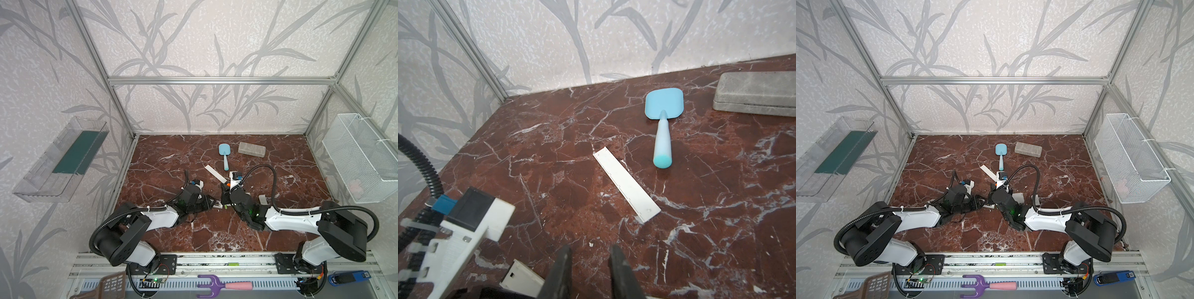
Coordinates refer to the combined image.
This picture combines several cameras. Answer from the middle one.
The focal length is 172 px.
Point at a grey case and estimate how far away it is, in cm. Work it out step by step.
Location: (779, 95)
Edge pixels: (776, 71), (776, 115)
Size in the image = 115 - 71 = 44 px
True size ≈ 7.1 cm
Distance from the camera = focal length · true size / size in the image = 172 · 7.1 / 44 = 27.8 cm
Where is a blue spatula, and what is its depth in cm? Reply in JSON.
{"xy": [662, 119], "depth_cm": 32.1}
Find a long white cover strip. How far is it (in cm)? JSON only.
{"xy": [627, 184], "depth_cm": 27.2}
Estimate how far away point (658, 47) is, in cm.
44.6
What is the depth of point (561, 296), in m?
0.061
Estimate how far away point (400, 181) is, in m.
0.469
